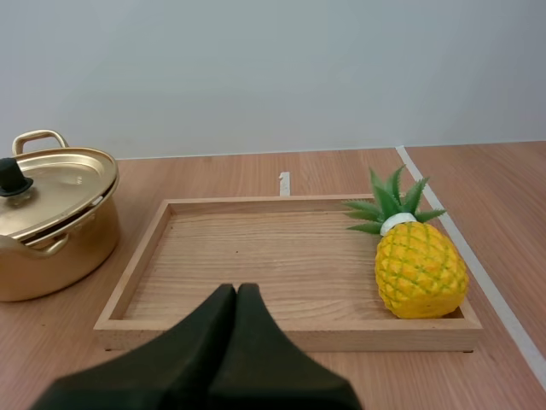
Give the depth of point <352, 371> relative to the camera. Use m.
0.22 meters
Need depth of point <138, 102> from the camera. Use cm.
44 centimeters
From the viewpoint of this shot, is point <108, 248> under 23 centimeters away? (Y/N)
N
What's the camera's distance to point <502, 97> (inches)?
17 inches
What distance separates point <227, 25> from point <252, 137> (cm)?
15 centimeters
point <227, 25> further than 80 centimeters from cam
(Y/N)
N
